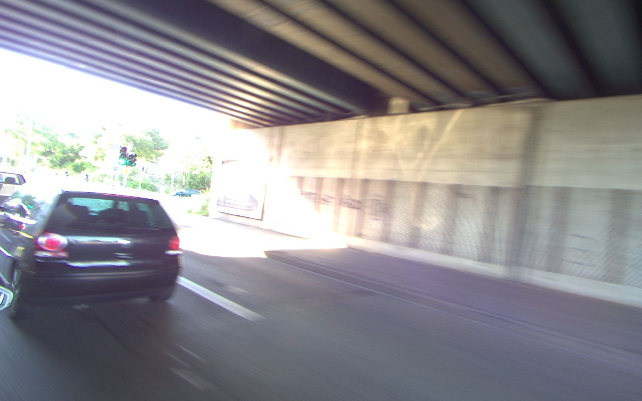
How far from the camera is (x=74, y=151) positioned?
229 ft

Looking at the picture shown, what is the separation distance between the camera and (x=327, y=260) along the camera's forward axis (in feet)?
29.2

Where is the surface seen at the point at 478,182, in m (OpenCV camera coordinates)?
(4.38, -0.73, 9.23)

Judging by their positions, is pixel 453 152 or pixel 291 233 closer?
pixel 453 152

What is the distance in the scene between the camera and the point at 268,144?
606 inches

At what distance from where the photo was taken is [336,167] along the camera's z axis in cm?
1259

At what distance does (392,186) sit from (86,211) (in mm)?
9019

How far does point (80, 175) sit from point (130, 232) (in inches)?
2643

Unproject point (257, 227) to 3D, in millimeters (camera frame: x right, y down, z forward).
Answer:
(-3044, 793, 15430)

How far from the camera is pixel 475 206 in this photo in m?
9.24

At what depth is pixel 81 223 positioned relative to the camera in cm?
317

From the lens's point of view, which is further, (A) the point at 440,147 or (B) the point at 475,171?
(A) the point at 440,147

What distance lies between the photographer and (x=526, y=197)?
27.6 ft

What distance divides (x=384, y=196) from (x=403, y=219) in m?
1.01

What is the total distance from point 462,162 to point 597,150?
3017mm

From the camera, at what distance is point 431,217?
32.9ft

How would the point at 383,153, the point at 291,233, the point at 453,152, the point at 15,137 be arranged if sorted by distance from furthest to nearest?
the point at 15,137, the point at 291,233, the point at 383,153, the point at 453,152

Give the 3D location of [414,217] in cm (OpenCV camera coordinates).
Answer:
(289, 25, 1042)

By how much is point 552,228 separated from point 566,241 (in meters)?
0.39

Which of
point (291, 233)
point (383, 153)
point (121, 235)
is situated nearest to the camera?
point (121, 235)

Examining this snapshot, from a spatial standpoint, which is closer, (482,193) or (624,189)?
(624,189)

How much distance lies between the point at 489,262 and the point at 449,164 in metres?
2.90

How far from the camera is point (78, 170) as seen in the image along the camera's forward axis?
203 feet
